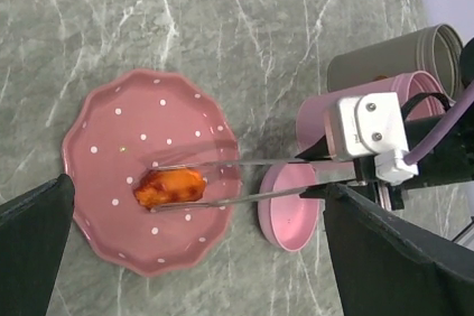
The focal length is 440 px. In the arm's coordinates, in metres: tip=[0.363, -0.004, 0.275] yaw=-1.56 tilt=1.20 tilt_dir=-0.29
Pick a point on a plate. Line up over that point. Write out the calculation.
Plate: pixel (111, 136)
Going straight down, the gripper lands at: (10, 211)
Gap right in the image ≈ 0.079 m
Gap up in the image ≈ 0.073 m
Image right, in the arm's axes = (cos(yaw), sin(yaw)) = (cos(-1.56), sin(-1.56)) = (0.011, -1.000)
Image up, in the arm's axes = (-sin(yaw), cos(yaw)) = (1.000, 0.011)
Move = gap right · image right + gap up · image up = 0.079 · (0.011, -1.000) + 0.073 · (1.000, 0.011) = (0.074, -0.078) m
Goal = tip + move = (0.363, -0.004) + (0.074, -0.078) = (0.437, -0.082) m
Length of the move = √(0.074² + (-0.078)²) = 0.108 m
Already lined up (within 0.02 m)? 0.108 ≥ 0.02, so no
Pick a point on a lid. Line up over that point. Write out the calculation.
Lid: pixel (290, 216)
Going straight down, the gripper lands at: (10, 211)
Gap right in the image ≈ 0.331 m
Gap up in the image ≈ 0.007 m
Image right, in the arm's axes = (cos(yaw), sin(yaw)) = (cos(-1.56), sin(-1.56)) = (0.011, -1.000)
Image up, in the arm's axes = (-sin(yaw), cos(yaw)) = (1.000, 0.011)
Move = gap right · image right + gap up · image up = 0.331 · (0.011, -1.000) + 0.007 · (1.000, 0.011) = (0.011, -0.331) m
Goal = tip + move = (0.363, -0.004) + (0.011, -0.331) = (0.374, -0.335) m
Length of the move = √(0.011² + (-0.331)²) = 0.331 m
Already lined up (within 0.02 m)? 0.331 ≥ 0.02, so no
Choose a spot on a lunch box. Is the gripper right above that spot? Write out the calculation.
Lunch box: pixel (312, 121)
Going straight down, the gripper lands at: (10, 211)
Gap right in the image ≈ 0.346 m
Gap up in the image ≈ 0.129 m
Image right, in the arm's axes = (cos(yaw), sin(yaw)) = (cos(-1.56), sin(-1.56)) = (0.011, -1.000)
Image up, in the arm's axes = (-sin(yaw), cos(yaw)) = (1.000, 0.011)
Move = gap right · image right + gap up · image up = 0.346 · (0.011, -1.000) + 0.129 · (1.000, 0.011) = (0.133, -0.345) m
Goal = tip + move = (0.363, -0.004) + (0.133, -0.345) = (0.496, -0.349) m
Length of the move = √(0.133² + (-0.345)²) = 0.370 m
Lined up (within 0.02 m)? 0.370 ≥ 0.02, so no
